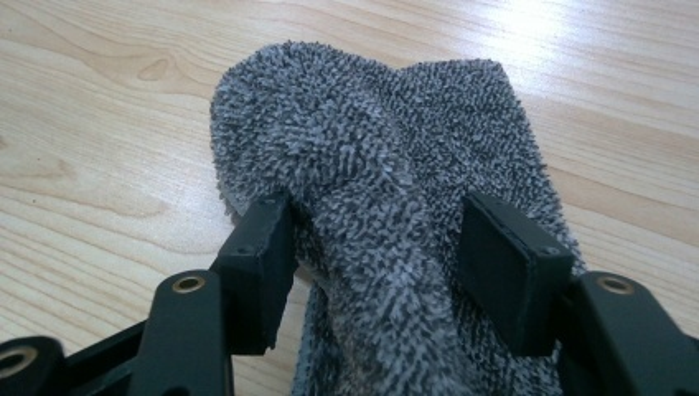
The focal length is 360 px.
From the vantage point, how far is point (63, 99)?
0.162 metres

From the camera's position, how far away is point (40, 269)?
12.8cm

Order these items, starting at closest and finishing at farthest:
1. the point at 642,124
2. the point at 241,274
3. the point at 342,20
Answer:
1. the point at 241,274
2. the point at 642,124
3. the point at 342,20

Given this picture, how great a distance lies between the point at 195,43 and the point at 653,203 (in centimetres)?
20.6

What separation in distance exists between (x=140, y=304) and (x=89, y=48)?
13.5cm

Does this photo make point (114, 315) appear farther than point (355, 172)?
Yes

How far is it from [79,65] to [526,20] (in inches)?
8.47

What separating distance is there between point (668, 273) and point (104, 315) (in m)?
0.190

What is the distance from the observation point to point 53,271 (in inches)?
5.02

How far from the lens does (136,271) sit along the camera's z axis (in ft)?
0.415

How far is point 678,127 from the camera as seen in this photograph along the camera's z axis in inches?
5.56

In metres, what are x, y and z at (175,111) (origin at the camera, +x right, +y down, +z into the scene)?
(-0.075, -0.038, 0.156)

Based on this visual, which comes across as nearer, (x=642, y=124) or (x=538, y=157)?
(x=538, y=157)

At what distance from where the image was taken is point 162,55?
0.171 meters

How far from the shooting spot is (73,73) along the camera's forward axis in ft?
0.552

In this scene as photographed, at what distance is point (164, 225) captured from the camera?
13.3cm

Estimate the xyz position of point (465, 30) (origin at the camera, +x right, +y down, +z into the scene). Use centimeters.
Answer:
(5.6, -8.0, 16.8)
